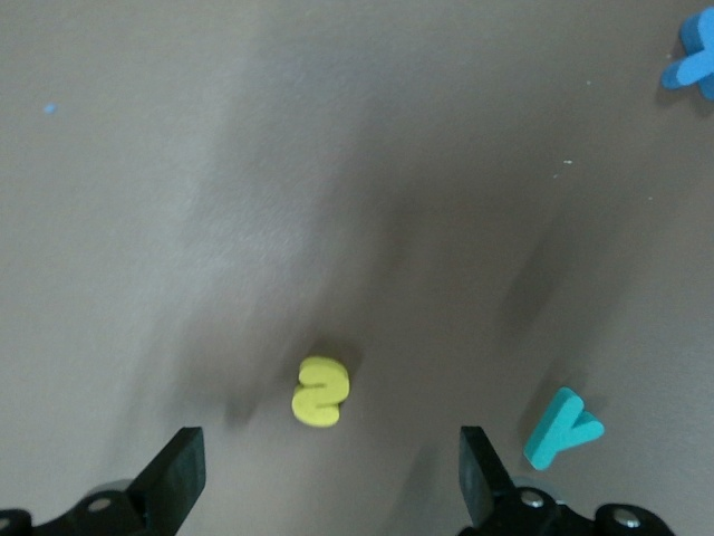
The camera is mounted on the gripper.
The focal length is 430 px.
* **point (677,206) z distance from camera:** 0.163 m
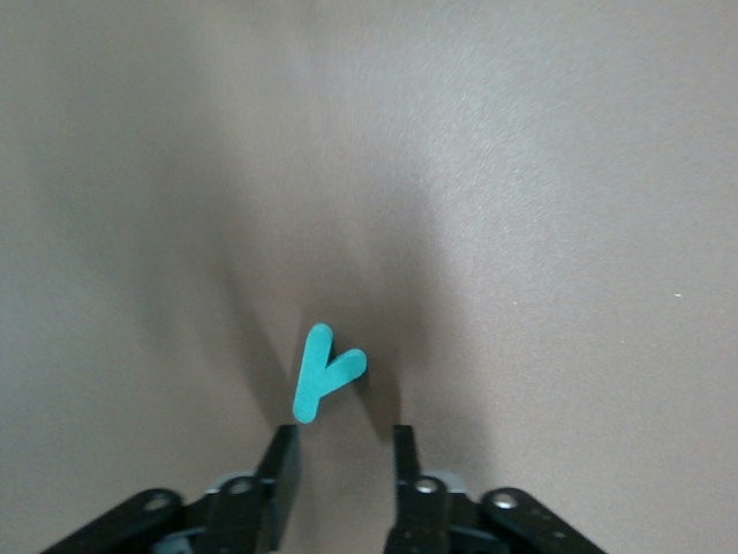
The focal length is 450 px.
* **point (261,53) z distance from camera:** 0.149 m
